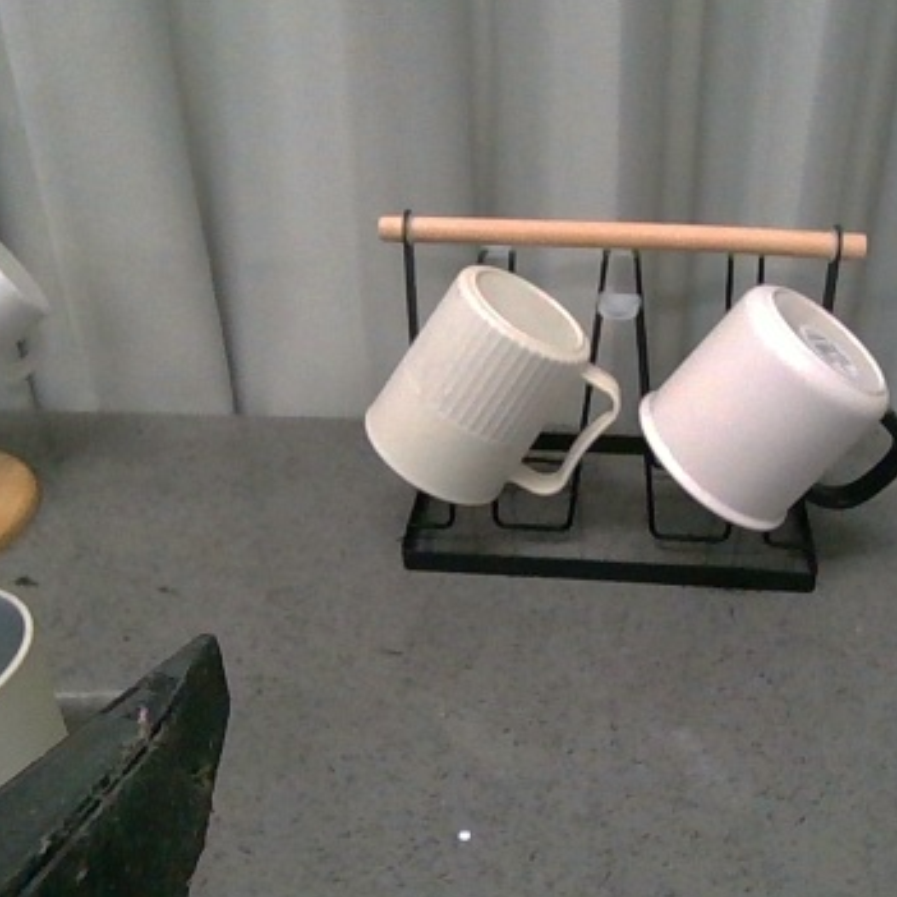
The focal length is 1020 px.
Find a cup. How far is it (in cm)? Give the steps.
Pixel: (497, 364)
Edges: (436, 497), (562, 307)
Apparent size = √((562 - 436)² + (497 - 307)²) = 228 px
Real size ≈ 11.9 cm
Depth = focal length · real size / apparent size = 1020 · 11.9 / 228 = 53.2 cm
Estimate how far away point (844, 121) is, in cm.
61.6
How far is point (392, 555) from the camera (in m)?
0.58
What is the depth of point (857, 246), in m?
0.52
